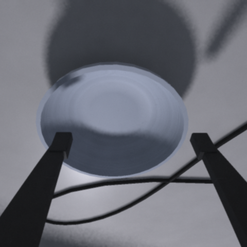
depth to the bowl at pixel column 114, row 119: 16.0 centimetres
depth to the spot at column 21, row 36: 11.9 centimetres
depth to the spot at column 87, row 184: 22.9 centimetres
